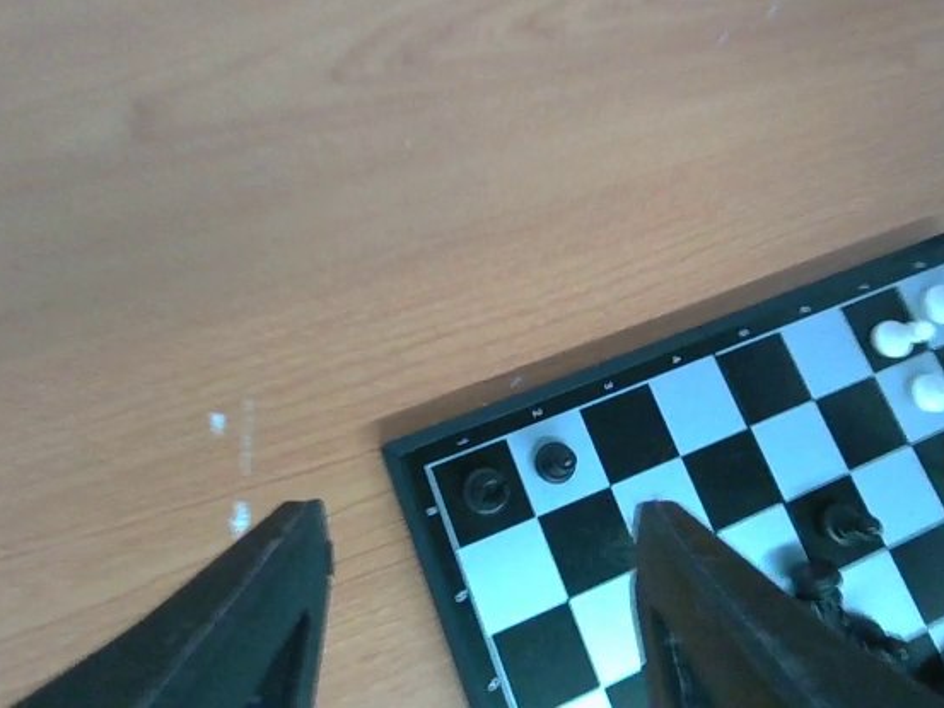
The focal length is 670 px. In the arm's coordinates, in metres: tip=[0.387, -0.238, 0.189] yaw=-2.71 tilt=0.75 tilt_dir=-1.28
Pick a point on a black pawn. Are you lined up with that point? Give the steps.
Black pawn: pixel (485, 487)
Where the gripper would land if lowered straight down: (425, 523)
Error right in the image ≈ 0.022 m
Error up in the image ≈ 0.013 m
Image right, in the arm's axes = (cos(yaw), sin(yaw)) = (cos(-2.71), sin(-2.71)) = (-0.908, -0.418)
Image up, in the arm's axes = (-sin(yaw), cos(yaw)) = (0.418, -0.908)
Move = error right × image right + error up × image up = 0.022 × (-0.908, -0.418) + 0.013 × (0.418, -0.908) = (-0.015, -0.021) m
New position = tip + move = (0.387, -0.238) + (-0.015, -0.021) = (0.372, -0.259) m
Length of the move = √((-0.015)² + (-0.021)²) = 0.026 m
Lined up (within 0.02 m)? 0.026 ≥ 0.02, so no
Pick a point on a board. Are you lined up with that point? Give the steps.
Board: pixel (762, 417)
Where the gripper would land if lowered straight down: (425, 523)
Error right in the image ≈ 0.136 m
Error up in the image ≈ 0.042 m
Image right, in the arm's axes = (cos(yaw), sin(yaw)) = (cos(-2.71), sin(-2.71)) = (-0.908, -0.418)
Image up, in the arm's axes = (-sin(yaw), cos(yaw)) = (0.418, -0.908)
Move = error right × image right + error up × image up = 0.136 × (-0.908, -0.418) + 0.042 × (0.418, -0.908) = (-0.106, -0.095) m
New position = tip + move = (0.387, -0.238) + (-0.106, -0.095) = (0.281, -0.333) m
Length of the move = √((-0.106)² + (-0.095)²) = 0.142 m
Lined up (within 0.02 m)? 0.142 ≥ 0.02, so no
